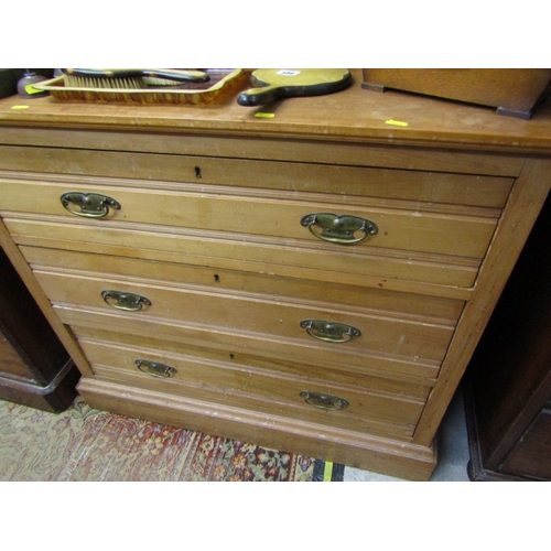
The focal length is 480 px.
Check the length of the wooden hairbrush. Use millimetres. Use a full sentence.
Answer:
The true length of the wooden hairbrush, not its pixel size, is 243 millimetres.
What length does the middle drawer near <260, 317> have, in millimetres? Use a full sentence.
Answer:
The longest measurement of the middle drawer near <260, 317> is around 823 millimetres.
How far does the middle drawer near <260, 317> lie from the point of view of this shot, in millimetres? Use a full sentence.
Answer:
Seen from the camera, the middle drawer near <260, 317> lies at a depth of 954 millimetres.
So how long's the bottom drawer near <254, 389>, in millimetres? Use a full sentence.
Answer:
At full length, the bottom drawer near <254, 389> measures close to 784 millimetres.
